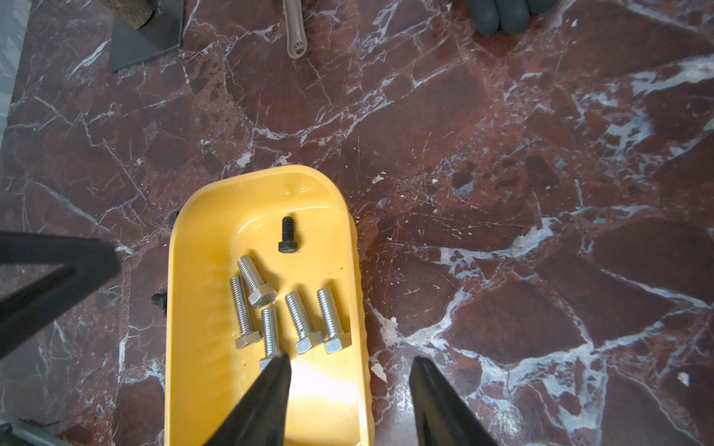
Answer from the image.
- Side of the black bolt at (288, 245) with respect to the end effector: left or right?
a. right
b. left
- b
- Project the fingertip-to-silver bolt at (264, 293) vector onto the approach axis: how long is it?
a. 8.4 cm
b. 11.8 cm
- b
- Which of the long bolt at (333, 326) and the yellow tray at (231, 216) has the smaller distance to the fingertips?
a. the yellow tray
b. the long bolt
- b
- Relative to my fingertips, how far to the side is the silver bolt at (264, 293)?
a. right: 7.9 cm
b. left: 7.9 cm
- b
- How much does the wrist need to advance for the fingertips to be even with the black bolt at (288, 245)?
a. 29.4 cm
b. 60.6 cm
c. 6.9 cm
d. 14.3 cm
- d
